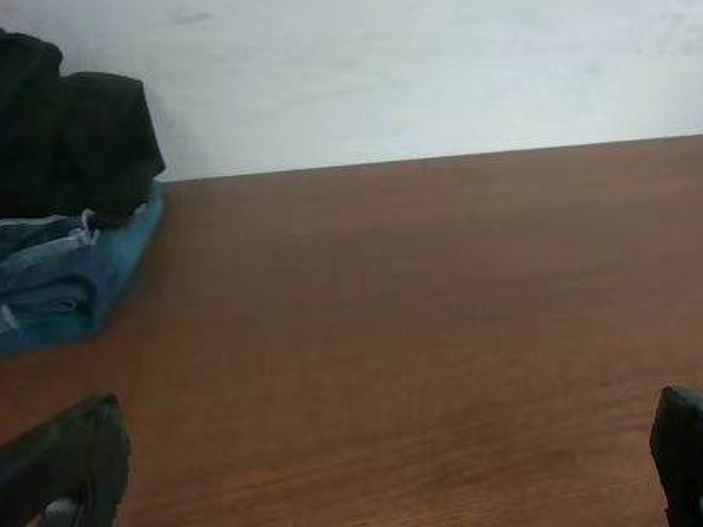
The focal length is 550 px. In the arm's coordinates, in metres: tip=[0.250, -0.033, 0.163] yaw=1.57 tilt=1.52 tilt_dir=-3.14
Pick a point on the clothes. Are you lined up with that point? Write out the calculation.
Clothes: at (7, 116)
Going straight down, the gripper lands: below the picture
Gap right in the picture: about -0.248 m
Gap up in the picture: about 0.267 m
Picture right, in the arm's axes = (cos(yaw), sin(yaw)) = (cos(1.57), sin(1.57)) = (0.001, 1.000)
Picture up, in the arm's axes = (-sin(yaw), cos(yaw)) = (-1.000, 0.001)
Move = gap right * picture right + gap up * picture up = -0.248 * (0.001, 1.000) + 0.267 * (-1.000, 0.001) = (-0.267, -0.248) m
Goal = tip + move = (0.250, -0.033) + (-0.267, -0.248) = (-0.017, -0.281) m
Distance to move = sqrt((-0.267)^2 + (-0.248)^2) = 0.364 m
Lined up (within 0.02 m)? 0.364 >= 0.02, so no
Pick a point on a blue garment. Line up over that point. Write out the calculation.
Blue garment: at (15, 284)
Going straight down, the gripper lands: below the picture
Gap right in the picture: about -0.253 m
Gap up in the picture: about 0.229 m
Picture right, in the arm's axes = (cos(yaw), sin(yaw)) = (cos(1.57), sin(1.57)) = (0.001, 1.000)
Picture up, in the arm's axes = (-sin(yaw), cos(yaw)) = (-1.000, 0.001)
Move = gap right * picture right + gap up * picture up = -0.253 * (0.001, 1.000) + 0.229 * (-1.000, 0.001) = (-0.229, -0.253) m
Goal = tip + move = (0.250, -0.033) + (-0.229, -0.253) = (0.021, -0.286) m
Distance to move = sqrt((-0.229)^2 + (-0.253)^2) = 0.341 m
Lined up before the move (within 0.02 m)? 0.341 >= 0.02, so no
